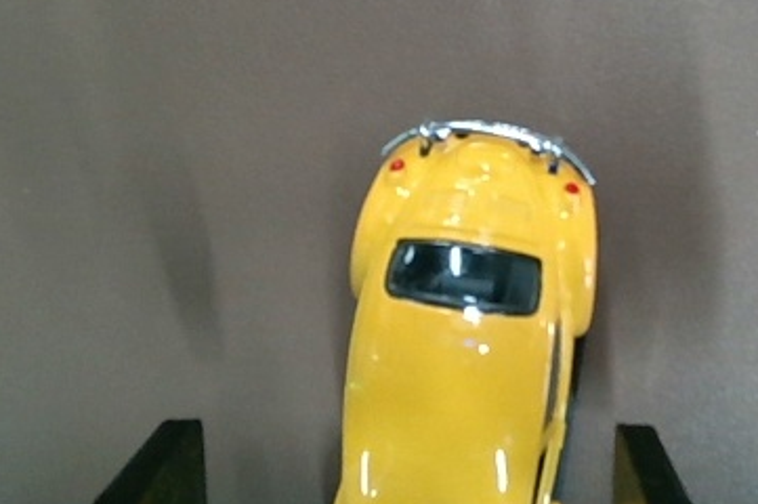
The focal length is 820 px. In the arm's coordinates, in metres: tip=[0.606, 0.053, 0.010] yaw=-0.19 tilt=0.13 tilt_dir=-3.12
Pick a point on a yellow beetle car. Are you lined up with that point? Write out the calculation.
Yellow beetle car: at (475, 227)
Where the gripper would land: (415, 452)
Gap right in the picture ≈ 0.015 m
Gap up in the picture ≈ 0.050 m
Picture right, in the arm's axes = (cos(yaw), sin(yaw)) = (cos(-0.19), sin(-0.19)) = (0.982, -0.189)
Picture up, in the arm's axes = (-sin(yaw), cos(yaw)) = (0.189, 0.982)
Move = gap right · picture right + gap up · picture up = 0.015 · (0.982, -0.189) + 0.050 · (0.189, 0.982) = (0.024, 0.046) m
Goal = tip + move = (0.606, 0.053) + (0.024, 0.046) = (0.630, 0.099) m
Length of the move = √(0.024² + 0.046²) = 0.052 m
Lined up (within 0.02 m)? 0.052 ≥ 0.02, so no
